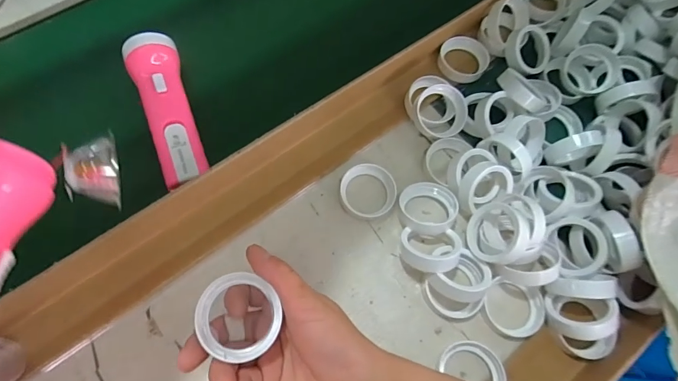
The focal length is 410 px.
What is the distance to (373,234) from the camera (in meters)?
0.39

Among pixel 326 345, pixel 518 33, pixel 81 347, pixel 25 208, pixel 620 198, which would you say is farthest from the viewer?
pixel 518 33

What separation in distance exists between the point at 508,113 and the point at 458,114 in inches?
2.06

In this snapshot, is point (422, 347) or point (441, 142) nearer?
point (422, 347)

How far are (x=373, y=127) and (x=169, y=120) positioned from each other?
204 millimetres

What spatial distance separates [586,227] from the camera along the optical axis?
0.37 m

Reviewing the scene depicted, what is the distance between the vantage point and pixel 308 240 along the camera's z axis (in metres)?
0.38

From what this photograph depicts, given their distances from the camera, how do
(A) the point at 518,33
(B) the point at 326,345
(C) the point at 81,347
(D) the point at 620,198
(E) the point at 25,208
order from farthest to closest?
(A) the point at 518,33
(D) the point at 620,198
(C) the point at 81,347
(B) the point at 326,345
(E) the point at 25,208

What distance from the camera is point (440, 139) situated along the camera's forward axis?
0.41 meters

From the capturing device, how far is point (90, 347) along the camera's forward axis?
0.33 m

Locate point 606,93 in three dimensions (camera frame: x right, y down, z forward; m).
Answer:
(0.286, -0.105, 0.442)

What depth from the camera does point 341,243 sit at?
38.2 cm

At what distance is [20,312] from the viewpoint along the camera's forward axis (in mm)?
325

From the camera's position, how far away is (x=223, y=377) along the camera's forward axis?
0.24 m

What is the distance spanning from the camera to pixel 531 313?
1.224ft

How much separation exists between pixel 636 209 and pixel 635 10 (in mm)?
268

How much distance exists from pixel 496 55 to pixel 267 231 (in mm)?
331

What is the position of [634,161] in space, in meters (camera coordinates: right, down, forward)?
(0.301, -0.030, 0.423)

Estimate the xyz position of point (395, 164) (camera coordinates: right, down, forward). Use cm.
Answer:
(5.7, -2.6, 41.3)

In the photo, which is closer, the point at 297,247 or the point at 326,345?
the point at 326,345

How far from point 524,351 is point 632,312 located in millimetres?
102

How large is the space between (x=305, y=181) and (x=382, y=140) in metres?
0.09

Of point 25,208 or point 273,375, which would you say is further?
point 273,375
